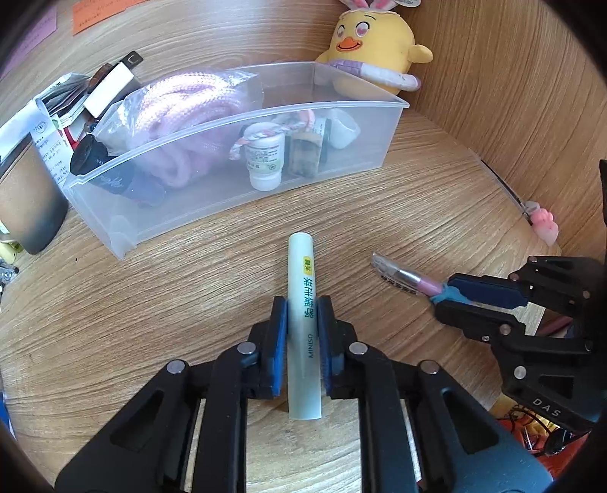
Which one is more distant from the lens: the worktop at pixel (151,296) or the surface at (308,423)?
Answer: worktop at pixel (151,296)
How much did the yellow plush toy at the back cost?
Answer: Can't tell from the photo
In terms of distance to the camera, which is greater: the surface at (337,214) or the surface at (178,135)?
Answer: surface at (337,214)
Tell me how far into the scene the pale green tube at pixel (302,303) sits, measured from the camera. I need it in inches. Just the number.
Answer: 4.7
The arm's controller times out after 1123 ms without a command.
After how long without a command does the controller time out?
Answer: 1123 ms
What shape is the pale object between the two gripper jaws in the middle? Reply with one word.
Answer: Cylindrical
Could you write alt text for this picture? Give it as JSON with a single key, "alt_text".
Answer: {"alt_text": "A black gripper with its jaws around a pale tube on a wood-grain surface, with a clear plastic bin and a yellow plush toy behind."}
